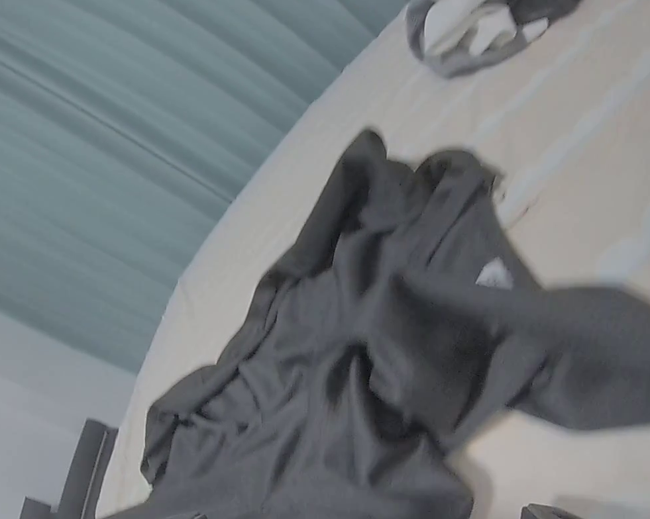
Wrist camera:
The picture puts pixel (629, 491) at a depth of 60 mm.
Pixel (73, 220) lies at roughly 1690 mm from the camera.
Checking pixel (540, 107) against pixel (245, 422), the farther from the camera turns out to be pixel (245, 422).
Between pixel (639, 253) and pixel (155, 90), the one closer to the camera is pixel (639, 253).
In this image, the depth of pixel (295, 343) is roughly 251 mm.
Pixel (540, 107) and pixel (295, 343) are 237 mm apart.
